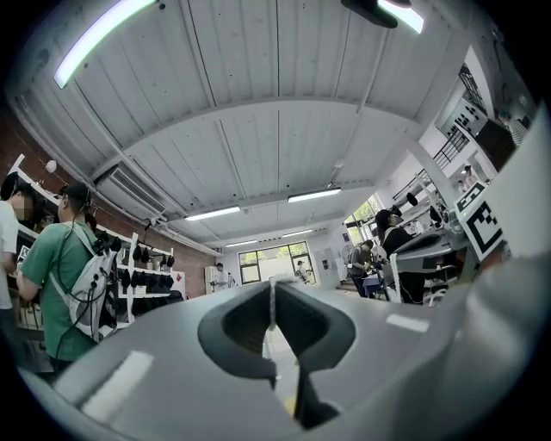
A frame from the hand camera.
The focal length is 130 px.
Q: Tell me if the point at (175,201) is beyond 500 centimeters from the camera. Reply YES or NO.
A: NO
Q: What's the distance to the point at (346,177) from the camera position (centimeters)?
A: 289.2
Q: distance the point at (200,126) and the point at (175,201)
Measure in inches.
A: 67.9
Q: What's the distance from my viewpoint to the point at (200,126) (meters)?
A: 1.324
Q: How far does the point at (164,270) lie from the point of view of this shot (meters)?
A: 2.079
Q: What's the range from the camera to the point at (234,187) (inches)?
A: 100.0
